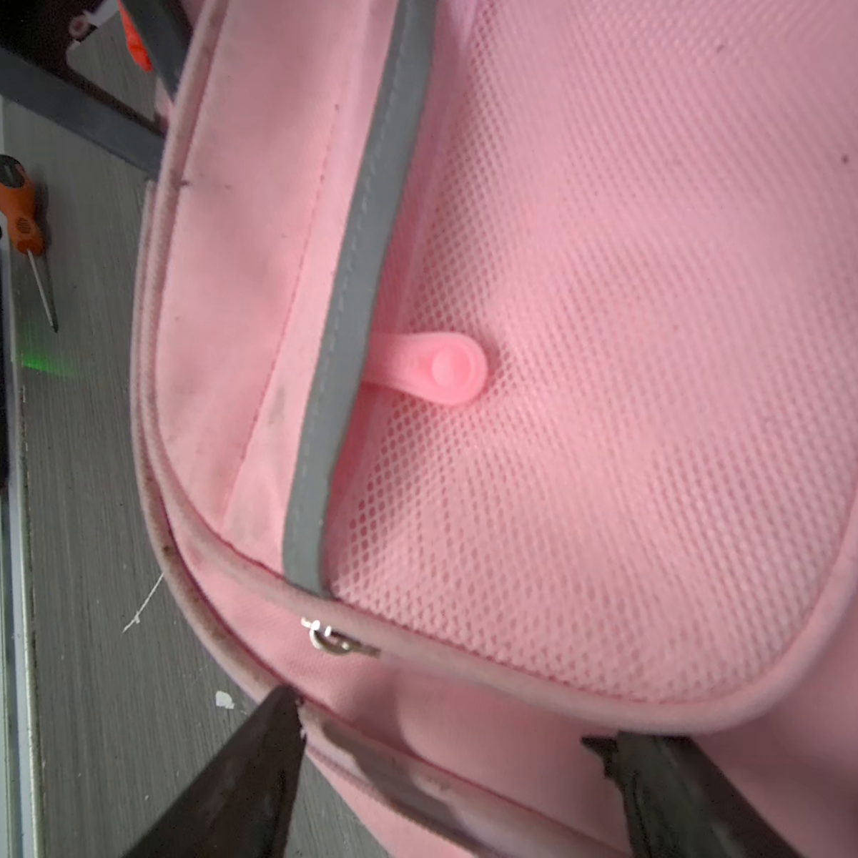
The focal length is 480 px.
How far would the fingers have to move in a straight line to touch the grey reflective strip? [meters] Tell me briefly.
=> About 0.100 meters straight-line.
